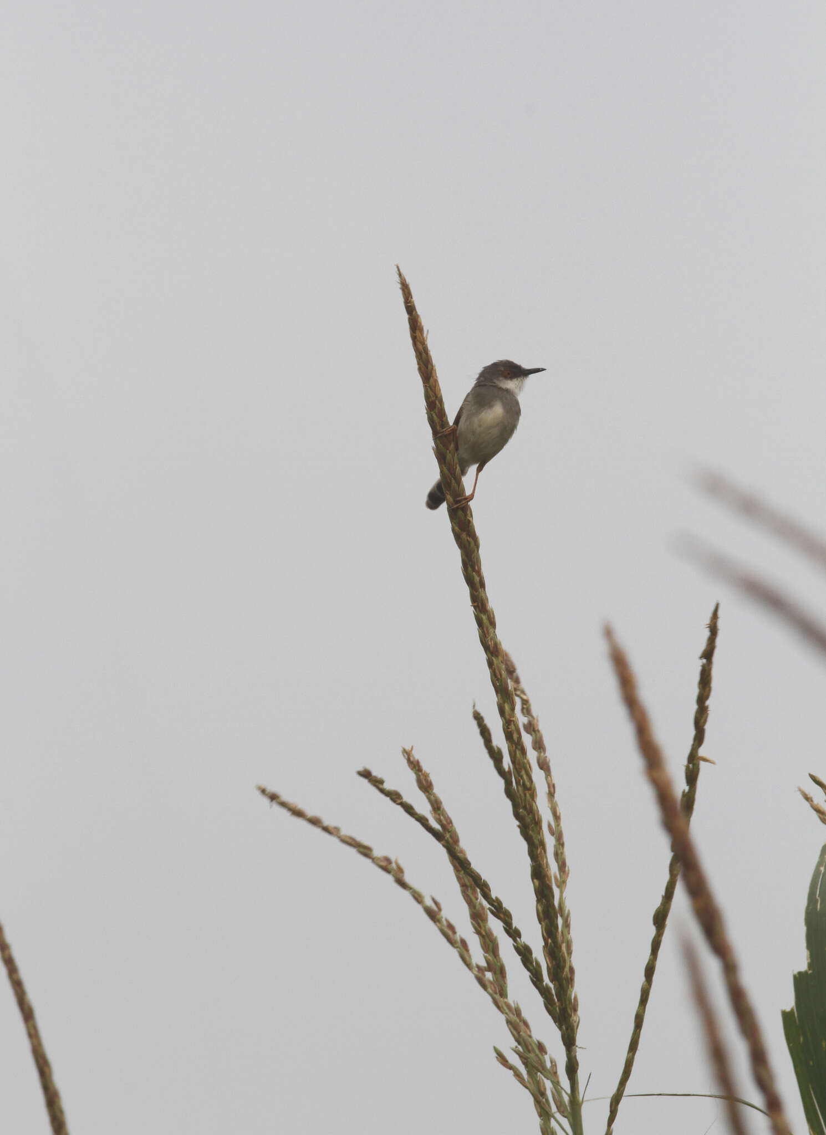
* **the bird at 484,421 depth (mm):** 914
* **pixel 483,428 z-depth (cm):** 91.6
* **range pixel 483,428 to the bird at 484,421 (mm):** 4
